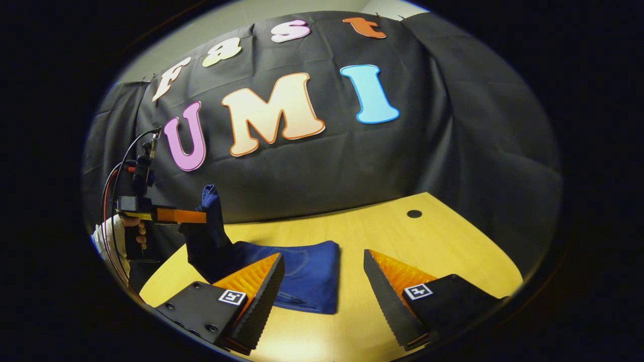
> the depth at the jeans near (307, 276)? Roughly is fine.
About 30 centimeters from the camera.
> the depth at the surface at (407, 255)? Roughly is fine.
About 32 centimeters from the camera.
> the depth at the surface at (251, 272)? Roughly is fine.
About 10 centimeters from the camera.
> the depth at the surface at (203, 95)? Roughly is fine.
About 44 centimeters from the camera.
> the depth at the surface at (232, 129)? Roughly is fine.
About 52 centimeters from the camera.
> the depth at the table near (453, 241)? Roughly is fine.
About 30 centimeters from the camera.
